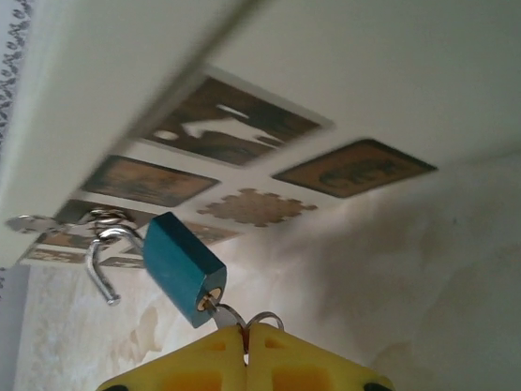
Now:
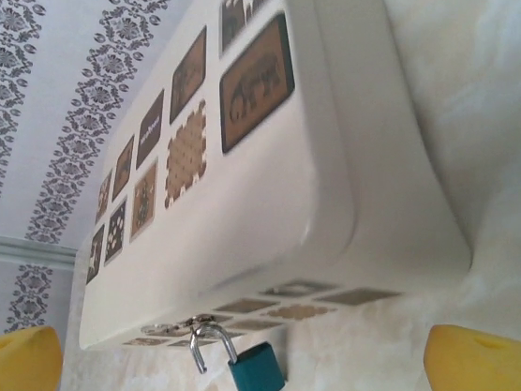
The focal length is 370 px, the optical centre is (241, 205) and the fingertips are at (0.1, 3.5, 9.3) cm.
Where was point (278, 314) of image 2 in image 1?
[227, 214]
